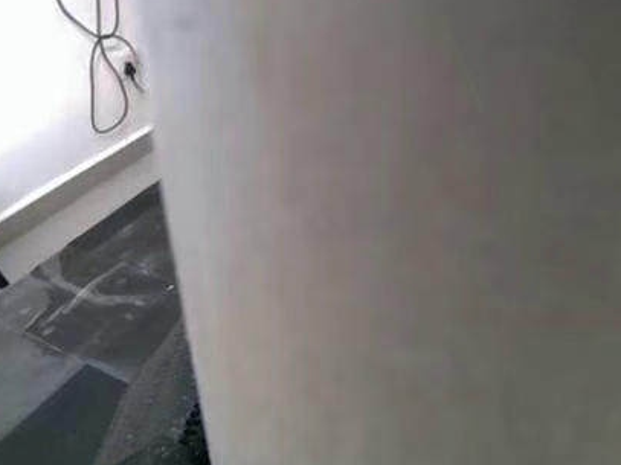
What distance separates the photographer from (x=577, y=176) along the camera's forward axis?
4.5cm

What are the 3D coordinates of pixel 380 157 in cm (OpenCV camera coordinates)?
(0.5, -0.6, 4.6)

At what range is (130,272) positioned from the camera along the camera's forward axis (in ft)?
0.946

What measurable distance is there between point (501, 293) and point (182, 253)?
1.18 inches

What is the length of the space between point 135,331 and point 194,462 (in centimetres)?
20.0

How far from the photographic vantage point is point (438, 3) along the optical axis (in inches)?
1.60

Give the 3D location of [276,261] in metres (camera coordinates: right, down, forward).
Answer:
(-0.003, 0.002, 0.053)

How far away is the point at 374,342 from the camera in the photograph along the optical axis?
0.053 metres

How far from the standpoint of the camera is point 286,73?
4.5 cm

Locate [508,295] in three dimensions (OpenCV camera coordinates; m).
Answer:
(0.016, 0.005, 0.050)

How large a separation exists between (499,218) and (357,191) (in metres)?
0.011

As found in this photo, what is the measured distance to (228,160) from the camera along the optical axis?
0.051 m

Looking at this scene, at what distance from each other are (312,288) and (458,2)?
0.084ft

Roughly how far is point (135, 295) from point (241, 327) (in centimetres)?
22.8

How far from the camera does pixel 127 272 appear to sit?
288 mm

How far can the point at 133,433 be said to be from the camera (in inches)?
2.63

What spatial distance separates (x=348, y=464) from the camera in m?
0.060

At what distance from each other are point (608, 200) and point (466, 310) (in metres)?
0.014
